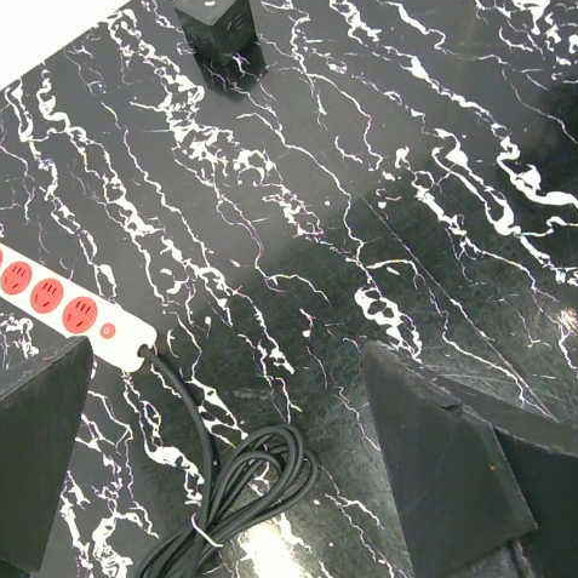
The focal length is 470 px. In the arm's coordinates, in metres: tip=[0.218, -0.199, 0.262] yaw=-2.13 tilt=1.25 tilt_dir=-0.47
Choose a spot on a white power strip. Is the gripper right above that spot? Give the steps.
White power strip: at (68, 308)
Where the gripper would land: (308, 427)
Gap right in the image ≈ -0.212 m
Gap up in the image ≈ 0.108 m
Image right, in the arm's axes = (cos(yaw), sin(yaw)) = (cos(-2.13), sin(-2.13)) = (-0.531, -0.848)
Image up, in the arm's axes = (-sin(yaw), cos(yaw)) = (0.848, -0.531)
Move = gap right * image right + gap up * image up = -0.212 * (-0.531, -0.848) + 0.108 * (0.848, -0.531) = (0.204, 0.122) m
Goal = tip + move = (0.218, -0.199) + (0.204, 0.122) = (0.422, -0.077) m
Length of the move = sqrt(0.204^2 + 0.122^2) = 0.238 m
Lined up (within 0.02 m)? 0.238 >= 0.02, so no
